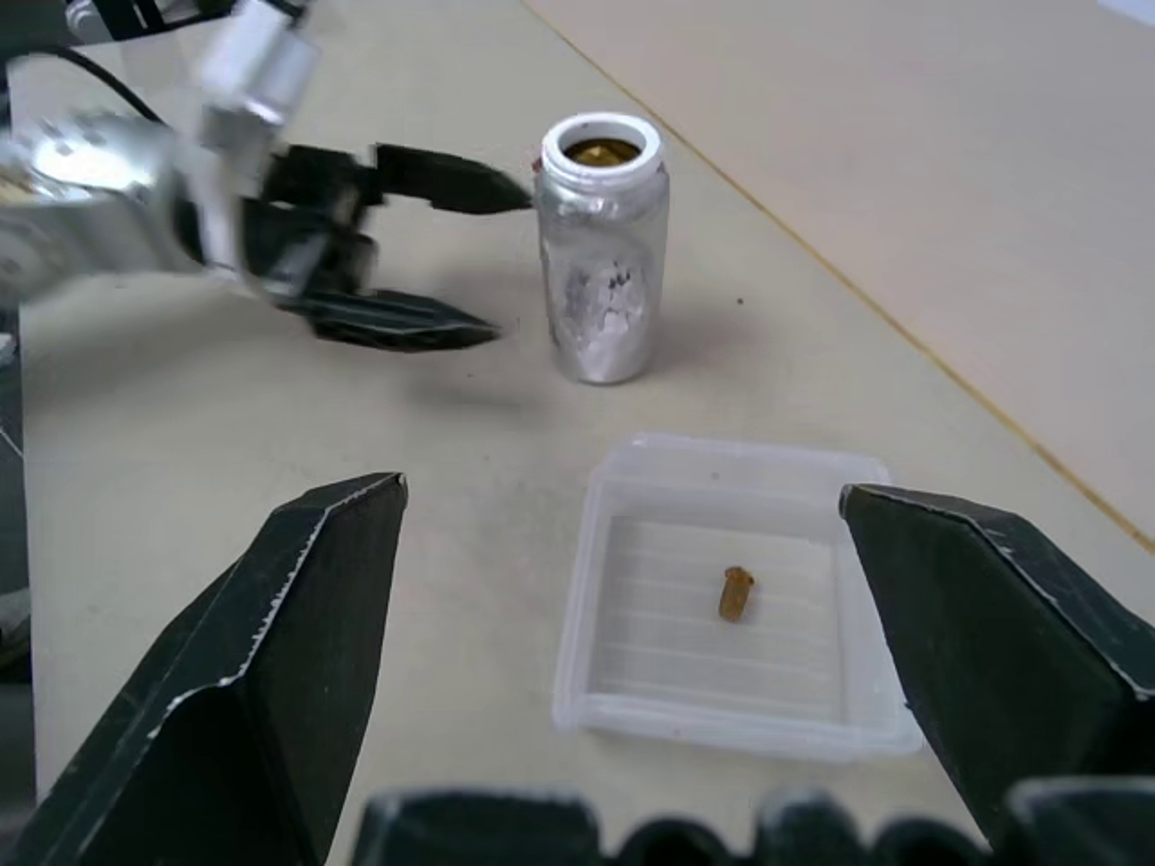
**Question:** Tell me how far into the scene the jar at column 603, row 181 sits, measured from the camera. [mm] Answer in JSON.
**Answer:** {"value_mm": 261}

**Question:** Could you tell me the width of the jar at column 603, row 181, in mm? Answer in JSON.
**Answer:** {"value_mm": 50}

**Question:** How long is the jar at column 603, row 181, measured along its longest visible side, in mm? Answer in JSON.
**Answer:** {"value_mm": 111}

